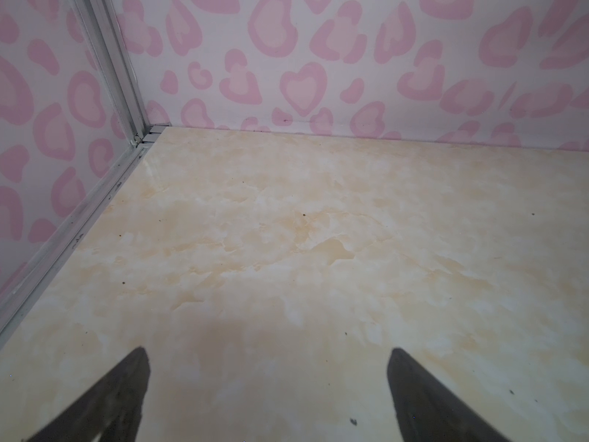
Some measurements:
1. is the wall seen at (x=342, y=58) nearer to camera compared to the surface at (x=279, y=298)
Nope
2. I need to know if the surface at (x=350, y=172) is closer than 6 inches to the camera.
Nope
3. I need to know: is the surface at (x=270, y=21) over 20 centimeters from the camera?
Yep
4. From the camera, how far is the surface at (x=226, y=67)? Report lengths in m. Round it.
Around 0.38 meters.
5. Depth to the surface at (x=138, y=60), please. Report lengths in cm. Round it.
Roughly 37 centimeters.
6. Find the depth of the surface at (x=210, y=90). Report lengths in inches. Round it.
Somewhere near 16 inches.
